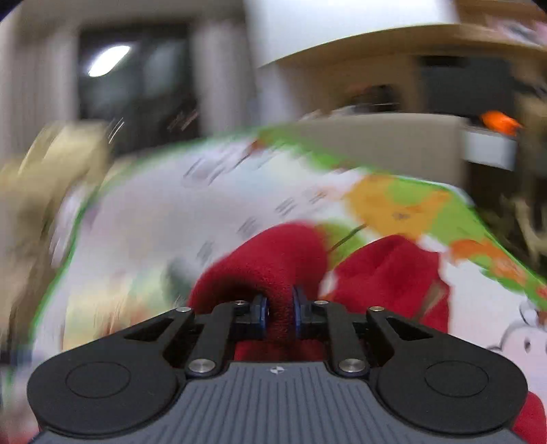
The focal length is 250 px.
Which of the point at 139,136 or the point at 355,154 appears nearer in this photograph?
the point at 355,154

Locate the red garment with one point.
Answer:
(274, 260)

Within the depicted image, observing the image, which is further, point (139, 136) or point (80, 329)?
point (139, 136)

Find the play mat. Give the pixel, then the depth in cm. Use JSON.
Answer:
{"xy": [137, 212], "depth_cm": 48.6}

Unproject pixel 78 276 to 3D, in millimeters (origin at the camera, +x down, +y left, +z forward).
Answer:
(95, 414, 398)

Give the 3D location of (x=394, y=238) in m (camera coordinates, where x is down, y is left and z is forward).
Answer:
(0.012, -0.165, 0.338)

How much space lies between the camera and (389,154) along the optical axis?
1.244 metres

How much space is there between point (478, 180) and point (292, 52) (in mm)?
1513

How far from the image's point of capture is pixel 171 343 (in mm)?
64

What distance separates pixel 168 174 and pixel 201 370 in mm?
544

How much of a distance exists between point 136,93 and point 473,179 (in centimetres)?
279.5

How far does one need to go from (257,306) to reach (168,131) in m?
2.635

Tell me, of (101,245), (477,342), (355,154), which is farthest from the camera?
(355,154)

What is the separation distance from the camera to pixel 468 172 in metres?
1.011

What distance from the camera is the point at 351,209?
23.76 inches

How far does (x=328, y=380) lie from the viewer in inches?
2.04

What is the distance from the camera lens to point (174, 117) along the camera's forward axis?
224.5 cm

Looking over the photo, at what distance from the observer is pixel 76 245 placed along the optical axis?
451 millimetres

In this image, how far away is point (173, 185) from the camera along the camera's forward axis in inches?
20.30
